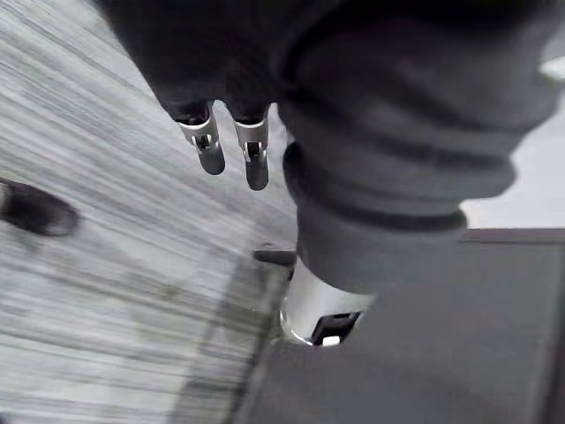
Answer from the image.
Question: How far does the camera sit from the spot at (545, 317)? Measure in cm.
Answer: 21.1 centimetres

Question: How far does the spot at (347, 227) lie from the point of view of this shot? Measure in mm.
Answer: 68 millimetres

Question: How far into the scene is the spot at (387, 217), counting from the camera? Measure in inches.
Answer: 2.5 inches

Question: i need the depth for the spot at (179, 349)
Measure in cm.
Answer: 61.3 centimetres

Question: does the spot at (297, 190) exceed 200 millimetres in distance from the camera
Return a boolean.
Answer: false

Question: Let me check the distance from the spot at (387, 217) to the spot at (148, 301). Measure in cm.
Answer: 62.9 centimetres

